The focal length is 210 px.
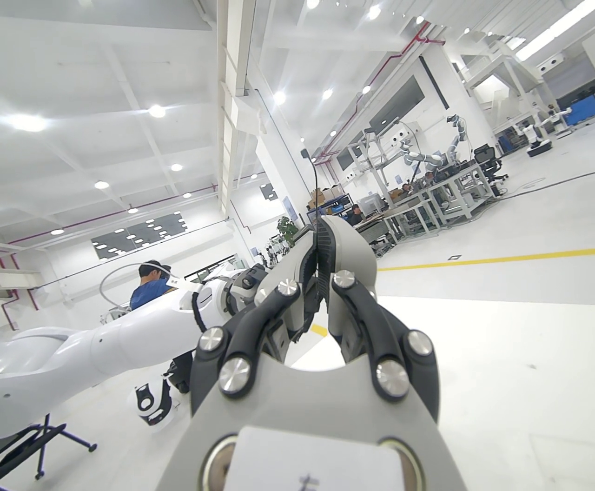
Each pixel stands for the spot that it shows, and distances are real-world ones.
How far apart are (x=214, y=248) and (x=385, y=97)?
6747 mm

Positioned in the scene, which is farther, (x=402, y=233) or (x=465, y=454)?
(x=402, y=233)

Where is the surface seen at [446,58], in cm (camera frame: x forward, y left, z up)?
(475.9, -299.6, 392.3)

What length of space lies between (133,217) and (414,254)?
731.8 cm

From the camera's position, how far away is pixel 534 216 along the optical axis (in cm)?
243.4

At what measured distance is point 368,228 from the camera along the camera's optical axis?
4.296 metres

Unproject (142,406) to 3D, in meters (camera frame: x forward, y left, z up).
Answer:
(1.855, 1.545, -1.583)

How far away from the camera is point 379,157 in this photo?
4735 mm

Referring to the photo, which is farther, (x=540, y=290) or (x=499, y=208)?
(x=499, y=208)

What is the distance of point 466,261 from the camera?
2.229m

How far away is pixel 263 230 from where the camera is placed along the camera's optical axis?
6.576m

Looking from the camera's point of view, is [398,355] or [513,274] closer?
[398,355]

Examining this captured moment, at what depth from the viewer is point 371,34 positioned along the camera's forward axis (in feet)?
13.076

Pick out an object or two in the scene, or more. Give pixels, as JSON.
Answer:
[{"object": "black zip tie", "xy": [316, 176]}]

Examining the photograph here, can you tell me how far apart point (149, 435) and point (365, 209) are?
14.612 ft

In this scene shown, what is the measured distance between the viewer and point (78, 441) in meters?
2.348

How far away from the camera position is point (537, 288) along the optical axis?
55.84 inches

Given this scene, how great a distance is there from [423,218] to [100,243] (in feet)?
26.501
